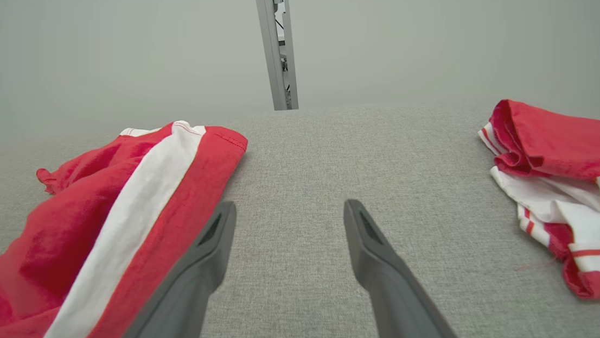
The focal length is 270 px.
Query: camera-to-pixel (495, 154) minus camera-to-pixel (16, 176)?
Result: -0.069 meters, approximately.
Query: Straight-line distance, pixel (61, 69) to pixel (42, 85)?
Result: 0.080 meters
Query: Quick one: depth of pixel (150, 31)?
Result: Approximately 0.569 meters.
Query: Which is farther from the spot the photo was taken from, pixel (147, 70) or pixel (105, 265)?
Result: Pixel (147, 70) lies farther out.
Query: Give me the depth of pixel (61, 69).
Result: About 0.611 meters.
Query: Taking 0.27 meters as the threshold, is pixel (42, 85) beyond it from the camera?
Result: Yes.
